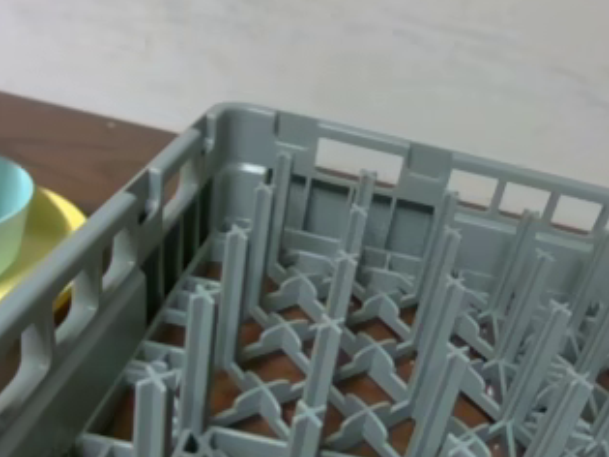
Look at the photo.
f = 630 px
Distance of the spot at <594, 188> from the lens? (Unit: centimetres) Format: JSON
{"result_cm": 41.3}

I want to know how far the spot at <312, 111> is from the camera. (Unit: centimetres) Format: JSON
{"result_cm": 60.4}

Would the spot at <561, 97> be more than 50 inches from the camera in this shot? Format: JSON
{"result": false}

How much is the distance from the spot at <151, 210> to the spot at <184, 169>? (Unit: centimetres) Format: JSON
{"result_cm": 5.4}

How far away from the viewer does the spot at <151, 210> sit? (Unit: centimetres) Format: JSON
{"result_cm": 32.8}

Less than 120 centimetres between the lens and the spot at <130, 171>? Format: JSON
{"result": true}

